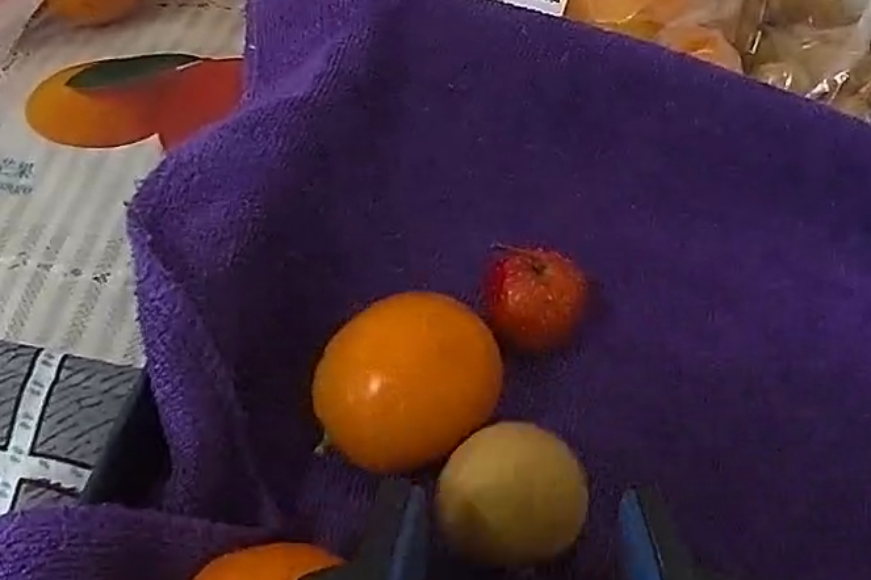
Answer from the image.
Carrying the yellow-green fruit at (x=510, y=492) to the purple towel at (x=865, y=307) means a horizontal move to the right in the frame.
In this shot, the vertical image direction of the purple towel at (x=865, y=307) with respect to the yellow-green fruit at (x=510, y=492) is up.
In this picture, the purple towel at (x=865, y=307) is positioned, with respect to the red fruit at (x=535, y=298), to the right.
In this shot, the vertical image direction of the red fruit at (x=535, y=298) with respect to the yellow-green fruit at (x=510, y=492) is up.
In terms of distance from the viewer, the yellow-green fruit at (x=510, y=492) is, compared with the purple towel at (x=865, y=307), closer.
